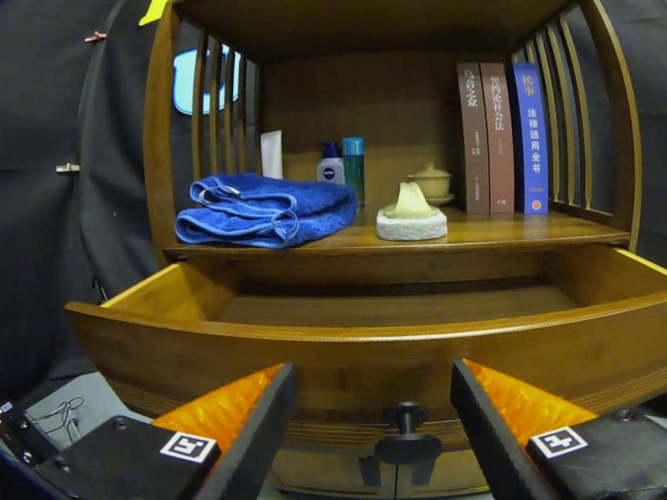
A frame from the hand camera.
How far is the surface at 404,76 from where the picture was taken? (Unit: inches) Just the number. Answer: 22.0
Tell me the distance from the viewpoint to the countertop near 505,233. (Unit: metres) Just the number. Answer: 0.311
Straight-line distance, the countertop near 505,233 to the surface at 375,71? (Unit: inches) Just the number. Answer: 19.1
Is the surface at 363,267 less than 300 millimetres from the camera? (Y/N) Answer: N
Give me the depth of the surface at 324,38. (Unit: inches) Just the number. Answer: 18.4
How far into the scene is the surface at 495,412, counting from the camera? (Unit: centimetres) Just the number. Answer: 8.8
